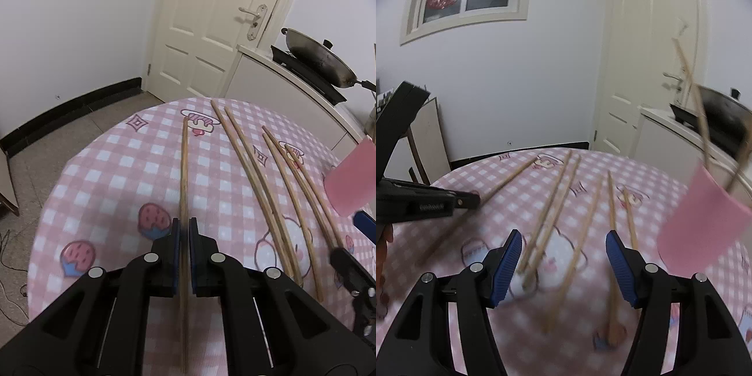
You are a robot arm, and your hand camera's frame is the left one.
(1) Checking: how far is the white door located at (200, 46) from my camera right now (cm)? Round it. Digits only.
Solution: 89
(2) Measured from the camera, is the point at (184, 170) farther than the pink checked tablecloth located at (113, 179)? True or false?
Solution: True
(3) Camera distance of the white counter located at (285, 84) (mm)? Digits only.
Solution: 379
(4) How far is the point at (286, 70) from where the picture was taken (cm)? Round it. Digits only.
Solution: 36
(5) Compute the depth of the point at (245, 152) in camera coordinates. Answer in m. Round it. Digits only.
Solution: 0.21
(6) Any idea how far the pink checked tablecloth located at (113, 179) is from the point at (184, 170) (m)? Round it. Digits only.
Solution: 0.06
